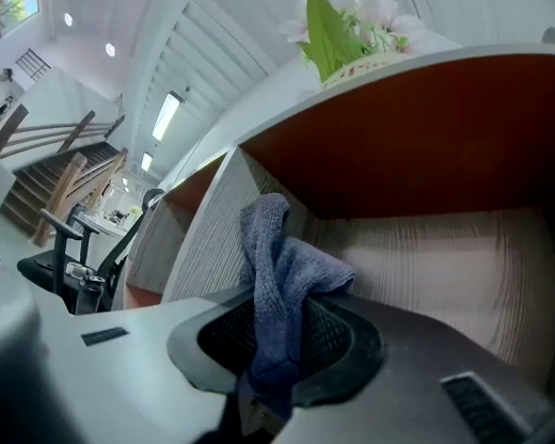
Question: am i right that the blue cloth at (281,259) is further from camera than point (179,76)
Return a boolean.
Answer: false

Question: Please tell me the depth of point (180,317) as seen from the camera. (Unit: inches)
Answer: The camera is 2.2 inches from point (180,317).

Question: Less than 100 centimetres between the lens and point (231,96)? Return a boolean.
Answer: false

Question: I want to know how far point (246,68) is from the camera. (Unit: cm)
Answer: Roughly 121.7 centimetres from the viewpoint.

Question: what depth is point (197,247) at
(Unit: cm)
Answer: About 8.9 centimetres.

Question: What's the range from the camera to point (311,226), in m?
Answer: 0.182 metres, roughly.

